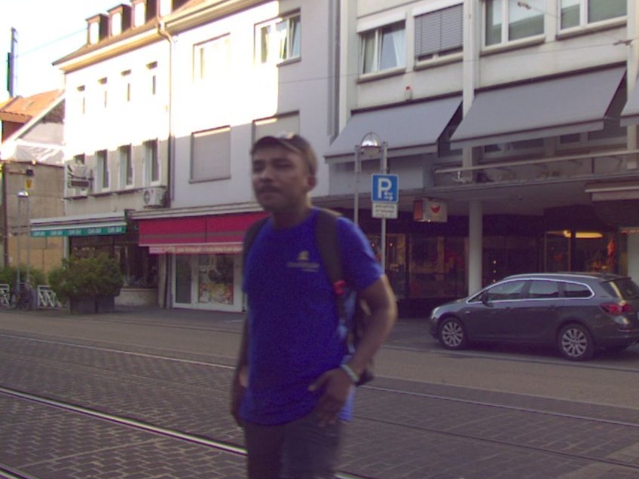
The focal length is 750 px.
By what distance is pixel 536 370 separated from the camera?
473 inches

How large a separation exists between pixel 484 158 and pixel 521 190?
310cm

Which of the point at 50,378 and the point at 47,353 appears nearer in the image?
the point at 50,378

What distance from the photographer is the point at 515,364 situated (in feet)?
42.9

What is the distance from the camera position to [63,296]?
26051 millimetres

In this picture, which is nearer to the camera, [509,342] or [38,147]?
[509,342]

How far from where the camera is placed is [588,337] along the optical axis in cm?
1250

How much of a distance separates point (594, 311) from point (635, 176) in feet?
11.1

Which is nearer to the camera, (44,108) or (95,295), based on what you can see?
(95,295)

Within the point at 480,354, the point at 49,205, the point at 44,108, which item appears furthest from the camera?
the point at 44,108

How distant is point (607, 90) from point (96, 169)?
23.4 m

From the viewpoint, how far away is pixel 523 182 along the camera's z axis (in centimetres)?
1851

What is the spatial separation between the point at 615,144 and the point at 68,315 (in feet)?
71.6

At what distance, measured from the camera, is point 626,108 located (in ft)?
55.6

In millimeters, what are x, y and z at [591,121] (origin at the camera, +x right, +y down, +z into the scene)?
(5879, -2465, 15773)

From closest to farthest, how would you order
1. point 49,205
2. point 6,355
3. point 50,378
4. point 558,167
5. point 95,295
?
point 50,378
point 6,355
point 558,167
point 95,295
point 49,205

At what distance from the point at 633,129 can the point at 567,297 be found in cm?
514

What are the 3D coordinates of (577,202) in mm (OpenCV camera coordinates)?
(6616, -916, 18666)

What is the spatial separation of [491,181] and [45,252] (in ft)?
80.9

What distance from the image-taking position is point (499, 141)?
17.5 metres

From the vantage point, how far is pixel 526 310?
13.5 metres

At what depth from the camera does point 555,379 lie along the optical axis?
10879 mm

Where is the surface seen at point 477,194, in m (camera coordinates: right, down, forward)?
(3.76, -1.03, 17.45)
